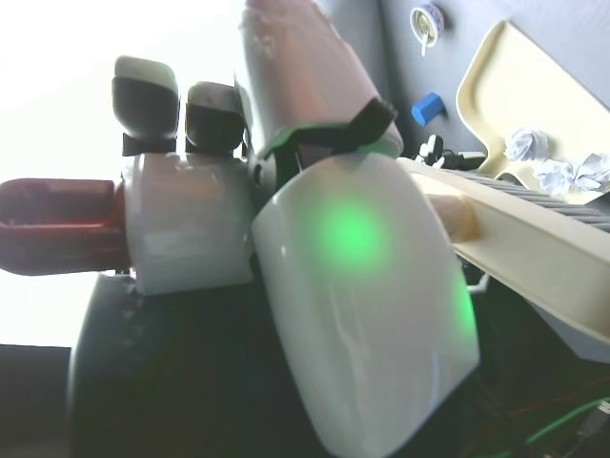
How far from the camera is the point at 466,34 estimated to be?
0.990 feet

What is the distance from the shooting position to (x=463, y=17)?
0.951 feet

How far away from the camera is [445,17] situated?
30.9 cm

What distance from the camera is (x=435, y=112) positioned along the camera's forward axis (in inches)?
18.31
